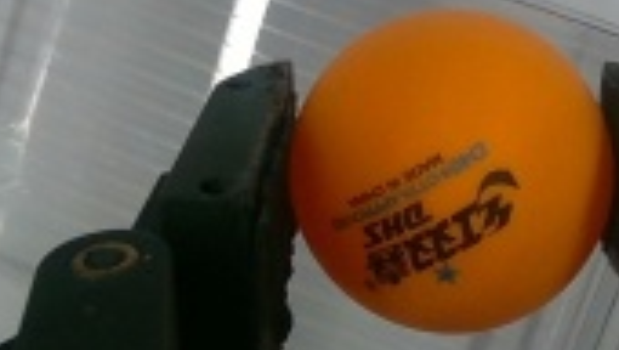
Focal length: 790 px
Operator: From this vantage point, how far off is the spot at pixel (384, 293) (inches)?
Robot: 3.1 in
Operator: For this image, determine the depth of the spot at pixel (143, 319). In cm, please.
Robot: 6.3 cm
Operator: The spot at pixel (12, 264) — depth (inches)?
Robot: 12.9 in
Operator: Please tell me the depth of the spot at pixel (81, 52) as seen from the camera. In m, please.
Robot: 0.302 m
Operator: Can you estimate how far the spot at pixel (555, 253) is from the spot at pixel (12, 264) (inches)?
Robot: 11.3 in
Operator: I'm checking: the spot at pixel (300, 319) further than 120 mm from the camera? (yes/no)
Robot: Yes
